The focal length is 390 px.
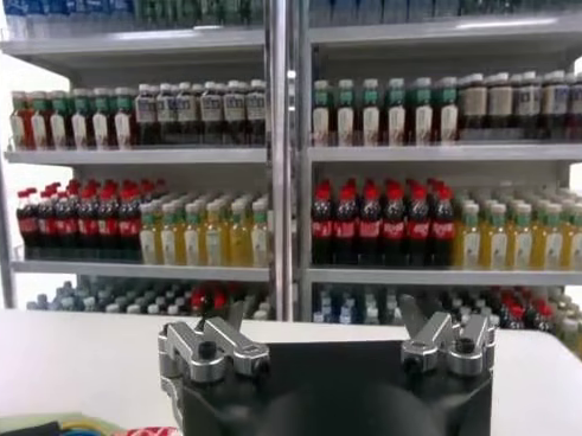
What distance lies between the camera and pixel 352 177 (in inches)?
55.54

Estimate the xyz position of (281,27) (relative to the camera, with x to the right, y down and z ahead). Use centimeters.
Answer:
(-2.3, -48.0, 98.2)

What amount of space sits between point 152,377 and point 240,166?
107.4 cm

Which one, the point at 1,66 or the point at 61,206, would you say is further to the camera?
the point at 1,66

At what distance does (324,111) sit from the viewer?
113.6cm

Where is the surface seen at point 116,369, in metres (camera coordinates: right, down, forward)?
(-0.228, 0.199, 0.521)

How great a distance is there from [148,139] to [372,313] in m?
0.883

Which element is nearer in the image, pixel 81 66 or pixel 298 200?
pixel 298 200

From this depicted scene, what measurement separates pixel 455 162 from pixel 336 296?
0.642 meters

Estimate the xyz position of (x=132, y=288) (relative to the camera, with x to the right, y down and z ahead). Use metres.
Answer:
(-0.588, 0.262, 1.476)

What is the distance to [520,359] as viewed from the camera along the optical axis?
0.504 m

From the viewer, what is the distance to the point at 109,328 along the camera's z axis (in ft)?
2.105

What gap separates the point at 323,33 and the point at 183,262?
80.9 centimetres

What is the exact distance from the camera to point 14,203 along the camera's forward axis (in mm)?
2038

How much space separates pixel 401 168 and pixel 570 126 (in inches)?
20.78

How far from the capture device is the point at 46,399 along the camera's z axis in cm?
46.3

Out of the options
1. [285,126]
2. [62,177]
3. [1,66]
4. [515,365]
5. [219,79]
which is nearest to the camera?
[515,365]

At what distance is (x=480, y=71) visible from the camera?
1.312m

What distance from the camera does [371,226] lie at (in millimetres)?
1130

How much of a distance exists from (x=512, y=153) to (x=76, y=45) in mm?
1336

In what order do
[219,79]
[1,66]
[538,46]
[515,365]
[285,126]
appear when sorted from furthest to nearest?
1. [1,66]
2. [219,79]
3. [538,46]
4. [285,126]
5. [515,365]

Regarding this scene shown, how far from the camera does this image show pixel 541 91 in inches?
40.61
